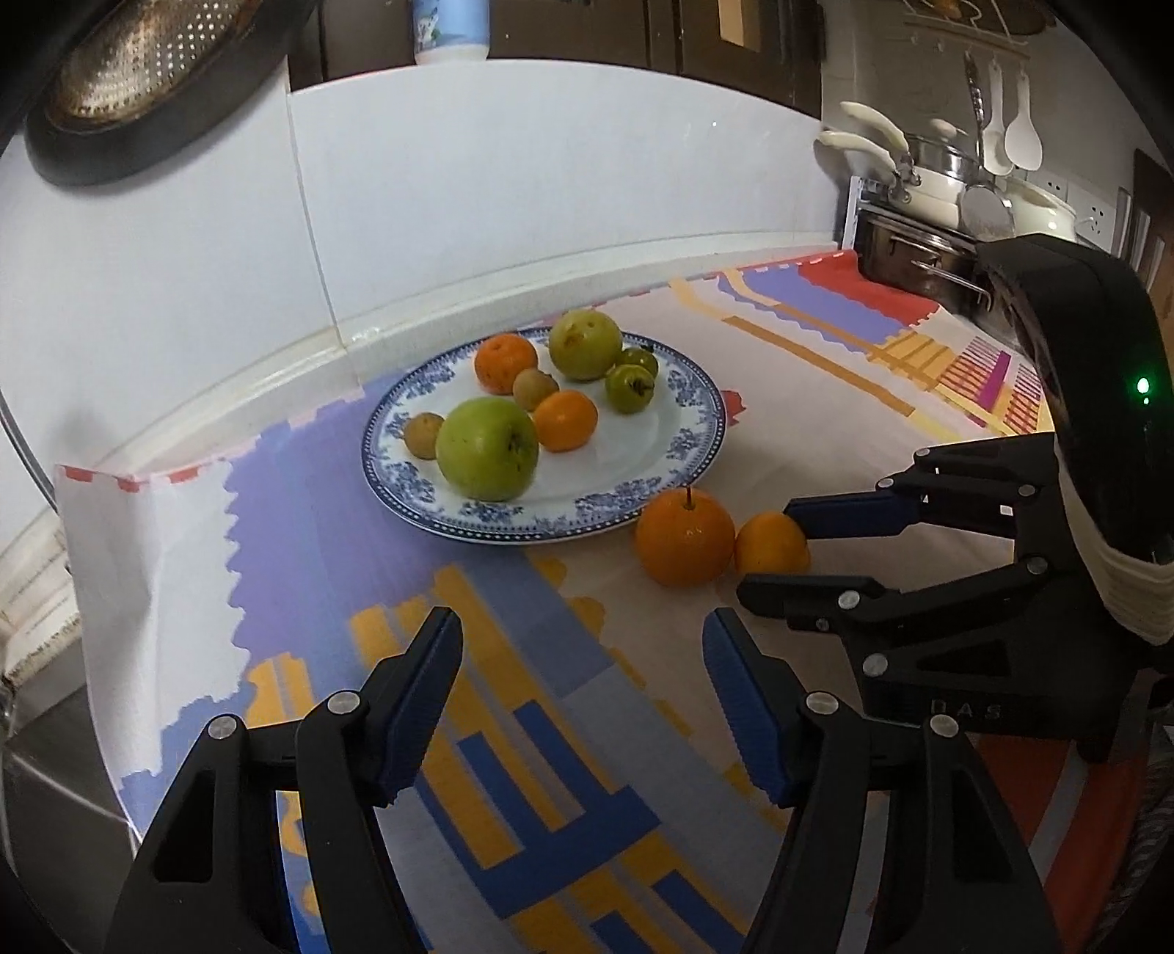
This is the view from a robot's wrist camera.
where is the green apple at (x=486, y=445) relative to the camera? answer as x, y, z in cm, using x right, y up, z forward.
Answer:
(-4.2, 2.3, 19.4)
